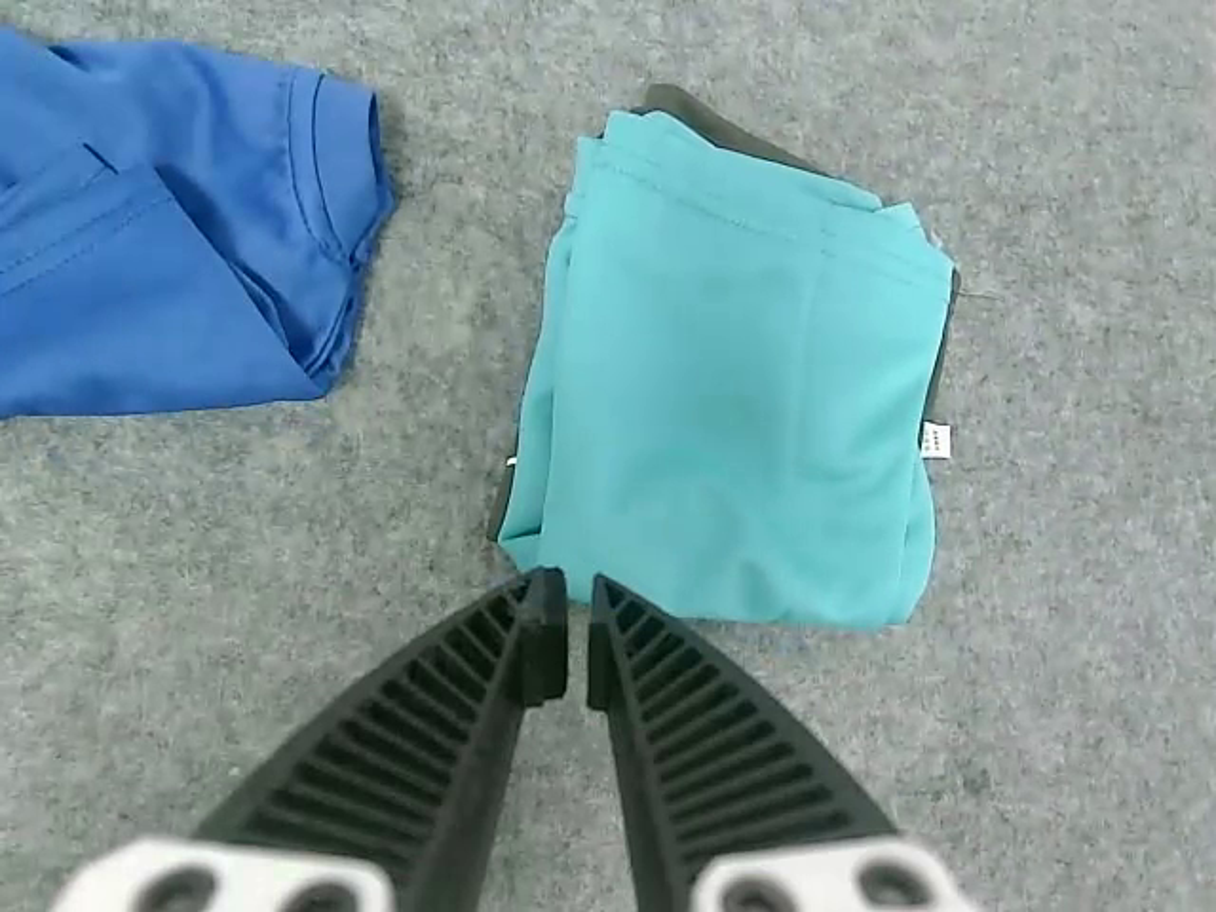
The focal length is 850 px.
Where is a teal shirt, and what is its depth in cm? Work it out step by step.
Pixel: (740, 401)
Edge pixels: (703, 617), (780, 164)
Apparent span = √((780 − 703)² + (617 − 164)²) = 459 px
True span ≈ 16.3 cm
Distance = focal length × true span ÷ apparent span = 850 × 16.3 ÷ 459 = 30.2 cm
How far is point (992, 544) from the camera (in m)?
0.37
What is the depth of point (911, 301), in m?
0.32
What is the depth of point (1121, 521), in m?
0.39
